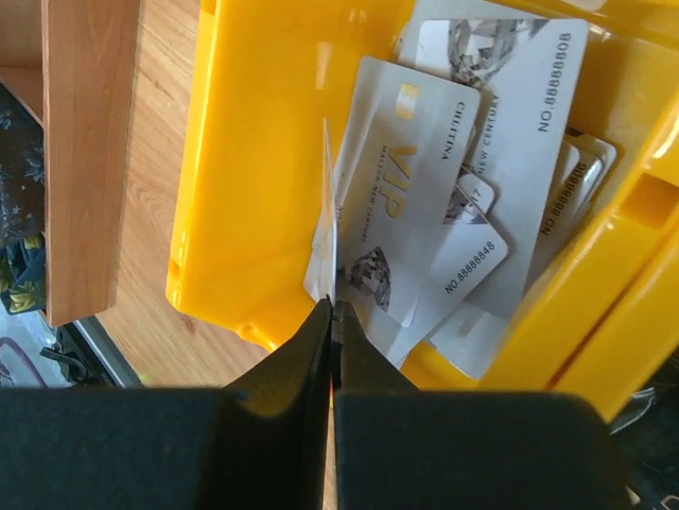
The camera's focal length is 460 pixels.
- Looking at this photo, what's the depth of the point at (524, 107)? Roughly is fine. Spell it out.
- thirteen centimetres
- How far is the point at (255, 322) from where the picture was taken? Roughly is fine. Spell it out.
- twenty centimetres
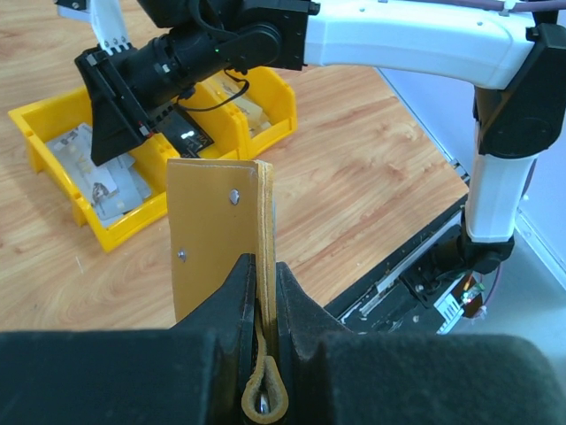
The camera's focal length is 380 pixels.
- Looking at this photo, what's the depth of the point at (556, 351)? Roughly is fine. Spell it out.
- seventy-two centimetres
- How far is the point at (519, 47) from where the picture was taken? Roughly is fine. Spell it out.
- thirty centimetres
